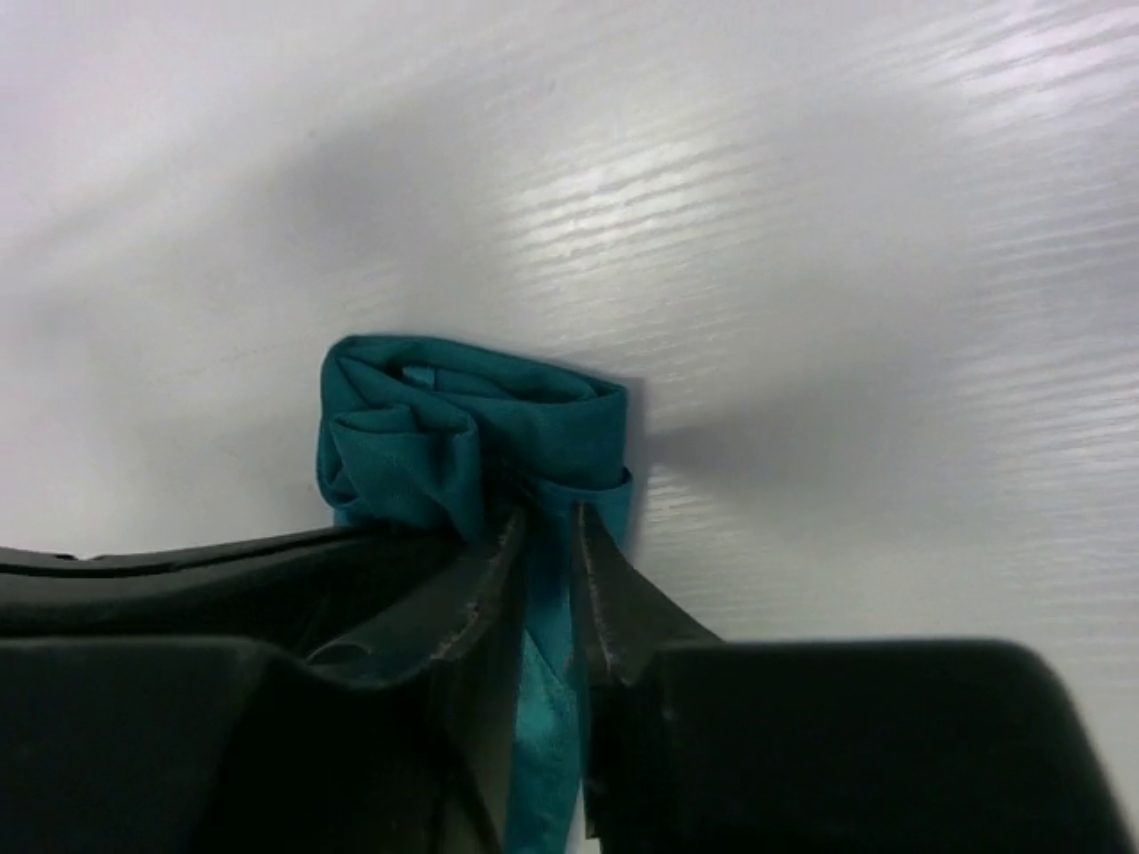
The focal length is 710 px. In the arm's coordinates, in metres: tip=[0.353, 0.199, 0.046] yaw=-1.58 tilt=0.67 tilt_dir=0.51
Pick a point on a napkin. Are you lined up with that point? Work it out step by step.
Napkin: at (454, 436)
Where the gripper would land, going straight down: (566, 505)
Offset right in the picture: about -0.026 m
Offset up in the picture: about 0.015 m
Picture right, in the arm's axes = (cos(yaw), sin(yaw)) = (cos(-1.58), sin(-1.58)) = (-0.009, -1.000)
Picture up, in the arm's axes = (-sin(yaw), cos(yaw)) = (1.000, -0.009)
Move = offset right * picture right + offset up * picture up = -0.026 * (-0.009, -1.000) + 0.015 * (1.000, -0.009) = (0.015, 0.026) m
Goal = tip + move = (0.353, 0.199) + (0.015, 0.026) = (0.368, 0.225) m
Length of the move = sqrt(0.015^2 + 0.026^2) = 0.030 m
Lined up (within 0.02 m)? 0.030 >= 0.02, so no
